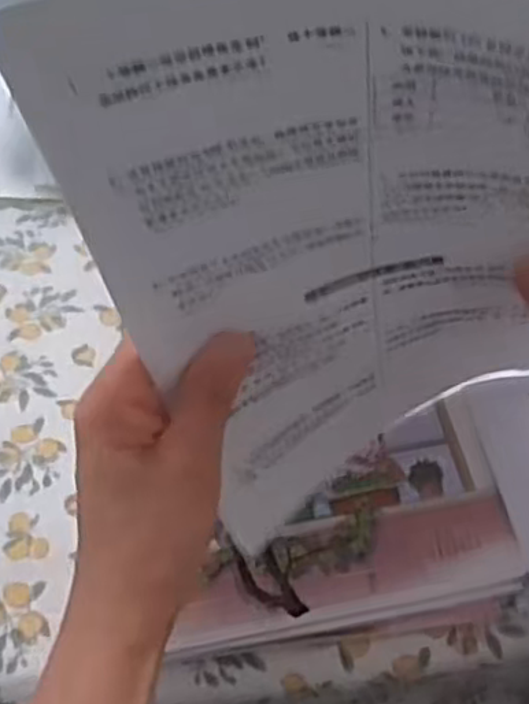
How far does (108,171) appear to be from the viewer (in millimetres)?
276

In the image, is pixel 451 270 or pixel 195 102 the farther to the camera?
pixel 451 270

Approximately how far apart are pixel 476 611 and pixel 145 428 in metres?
0.199

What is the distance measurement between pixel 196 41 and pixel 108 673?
22.4 cm

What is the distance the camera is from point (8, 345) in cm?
54.3

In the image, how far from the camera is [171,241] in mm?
312

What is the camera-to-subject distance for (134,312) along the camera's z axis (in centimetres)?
33.1

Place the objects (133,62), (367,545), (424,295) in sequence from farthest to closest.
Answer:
(367,545)
(424,295)
(133,62)

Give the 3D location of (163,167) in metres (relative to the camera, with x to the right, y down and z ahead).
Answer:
(-0.033, -0.061, 0.282)

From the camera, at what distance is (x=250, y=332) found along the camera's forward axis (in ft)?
1.197

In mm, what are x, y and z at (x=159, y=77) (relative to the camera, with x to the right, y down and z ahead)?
(-30, -81, 250)

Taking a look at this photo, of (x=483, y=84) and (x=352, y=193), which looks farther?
(x=352, y=193)

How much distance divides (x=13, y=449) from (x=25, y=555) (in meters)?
0.062

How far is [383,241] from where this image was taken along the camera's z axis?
34.5cm

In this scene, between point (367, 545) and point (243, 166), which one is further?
point (367, 545)

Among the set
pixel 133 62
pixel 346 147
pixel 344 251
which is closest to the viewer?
pixel 133 62

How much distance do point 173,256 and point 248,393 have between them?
3.73 inches

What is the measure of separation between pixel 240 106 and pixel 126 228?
0.199ft

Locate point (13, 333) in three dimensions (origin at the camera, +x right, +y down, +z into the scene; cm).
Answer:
(-15.3, -1.3, 54.7)

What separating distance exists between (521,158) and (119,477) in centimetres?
18.9

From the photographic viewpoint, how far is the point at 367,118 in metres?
0.279

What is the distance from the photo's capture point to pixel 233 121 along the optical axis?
27.3cm

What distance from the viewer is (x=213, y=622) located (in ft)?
1.367
